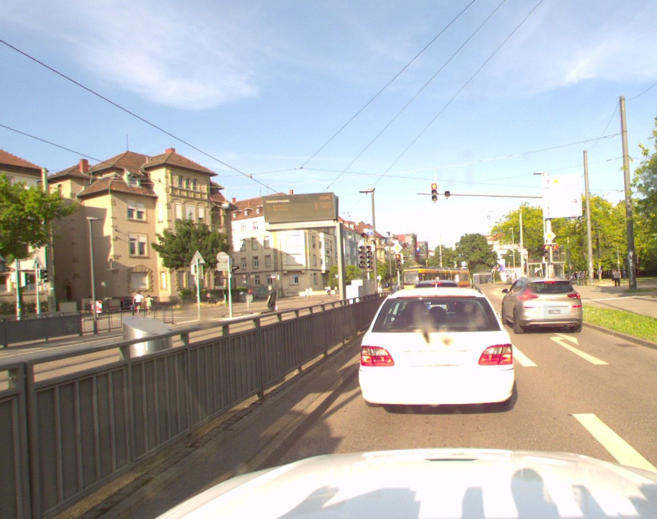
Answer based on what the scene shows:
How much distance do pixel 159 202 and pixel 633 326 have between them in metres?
52.7

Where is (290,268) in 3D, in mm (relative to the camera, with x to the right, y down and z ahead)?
(-5700, 1631, 79840)

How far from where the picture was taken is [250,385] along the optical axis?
514 centimetres

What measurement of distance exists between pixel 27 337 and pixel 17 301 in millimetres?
22835

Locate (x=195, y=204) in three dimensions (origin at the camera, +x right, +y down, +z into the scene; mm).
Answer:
(-14613, -6178, 57662)

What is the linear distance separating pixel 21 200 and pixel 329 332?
33.7 meters

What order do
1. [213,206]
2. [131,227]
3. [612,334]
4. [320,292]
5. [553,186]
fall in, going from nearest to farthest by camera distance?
[612,334] → [553,186] → [131,227] → [213,206] → [320,292]

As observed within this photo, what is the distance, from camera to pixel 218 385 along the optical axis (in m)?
4.53

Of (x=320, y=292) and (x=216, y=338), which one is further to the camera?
(x=320, y=292)

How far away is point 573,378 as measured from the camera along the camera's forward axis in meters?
5.96

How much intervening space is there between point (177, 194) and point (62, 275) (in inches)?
566

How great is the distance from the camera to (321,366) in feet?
24.0

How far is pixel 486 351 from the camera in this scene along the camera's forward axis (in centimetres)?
424

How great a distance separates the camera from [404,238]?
24.3m

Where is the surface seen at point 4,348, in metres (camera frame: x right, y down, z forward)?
(-9.83, 2.87, 16.76)

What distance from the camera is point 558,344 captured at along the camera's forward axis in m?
9.17

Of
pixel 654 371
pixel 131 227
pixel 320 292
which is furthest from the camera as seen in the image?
pixel 320 292

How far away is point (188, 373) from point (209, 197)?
57.1 meters

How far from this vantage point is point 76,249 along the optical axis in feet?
180

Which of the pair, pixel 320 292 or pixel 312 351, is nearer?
pixel 312 351

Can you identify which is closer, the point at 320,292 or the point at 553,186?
the point at 553,186

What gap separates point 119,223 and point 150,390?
5335 cm

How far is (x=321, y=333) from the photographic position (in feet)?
26.2
